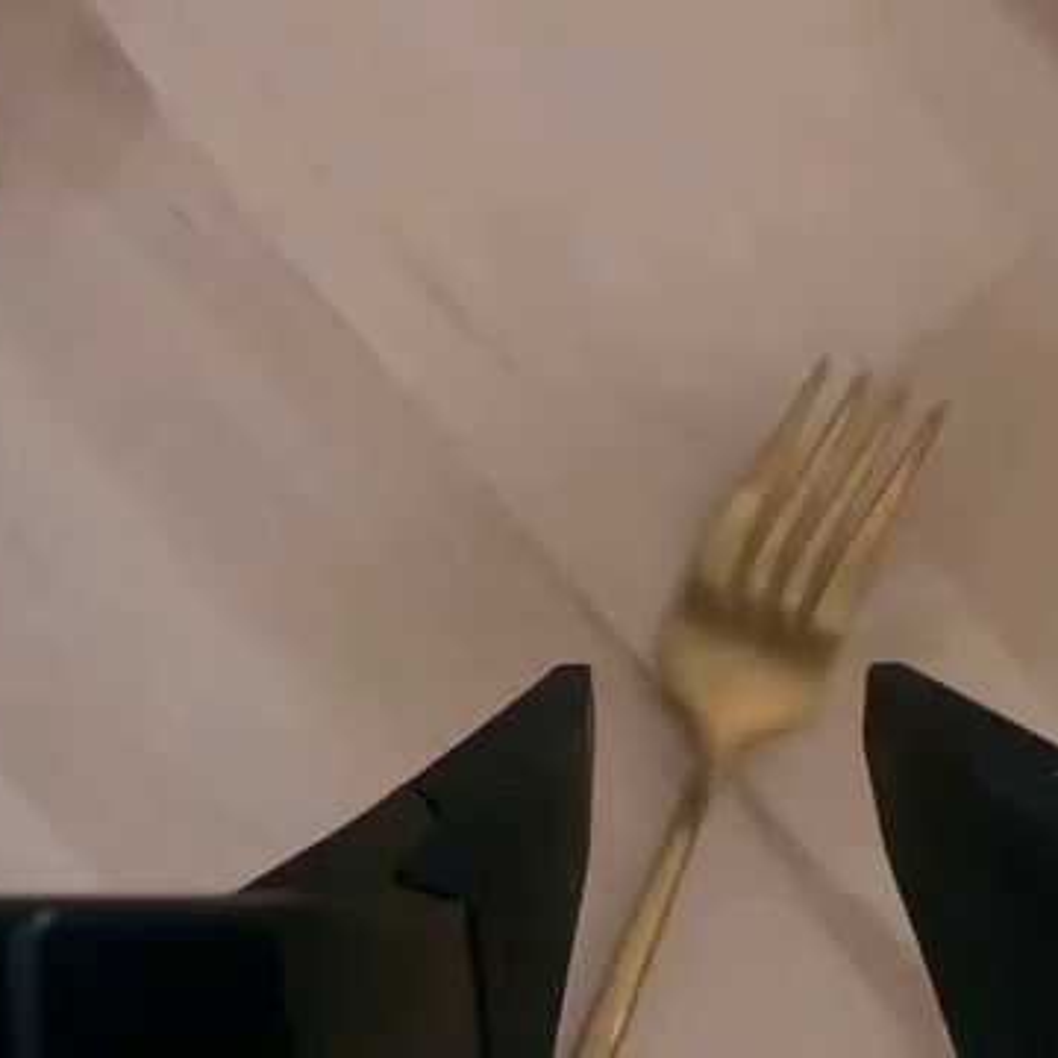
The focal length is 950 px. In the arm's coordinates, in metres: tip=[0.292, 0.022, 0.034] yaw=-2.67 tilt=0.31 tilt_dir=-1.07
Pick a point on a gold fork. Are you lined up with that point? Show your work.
Gold fork: at (771, 609)
Where the gripper would land: (723, 636)
Error right in the picture ~ 0.008 m
Error up in the picture ~ 0.004 m
Picture right, in the arm's axes = (cos(yaw), sin(yaw)) = (cos(-2.67), sin(-2.67)) = (-0.891, -0.454)
Picture up, in the arm's axes = (-sin(yaw), cos(yaw)) = (0.454, -0.891)
Move = error right * picture right + error up * picture up = 0.008 * (-0.891, -0.454) + 0.004 * (0.454, -0.891) = (-0.005, -0.007) m
Goal = tip + move = (0.292, 0.022) + (-0.005, -0.007) = (0.287, 0.015) m
Length of the move = sqrt((-0.005)**2 + (-0.007)**2) = 0.009 m
Lined up (within 0.02 m)? 0.009 < 0.02, so yes
